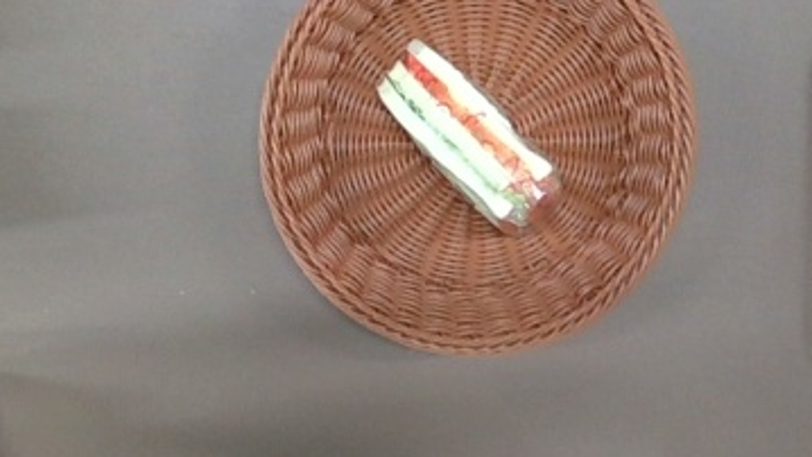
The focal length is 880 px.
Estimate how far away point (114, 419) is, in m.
0.678
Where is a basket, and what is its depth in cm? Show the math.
Pixel: (478, 290)
Opposite edges: (286, 39), (670, 231)
Size in the image = sqrt((670 - 286)**2 + (231 - 39)**2) = 429 px
Actual size ~ 28.8 cm
Depth = focal length * actual size / size in the image = 880 * 28.8 / 429 = 59.1 cm
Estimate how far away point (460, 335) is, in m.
0.625
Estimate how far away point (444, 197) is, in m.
0.639
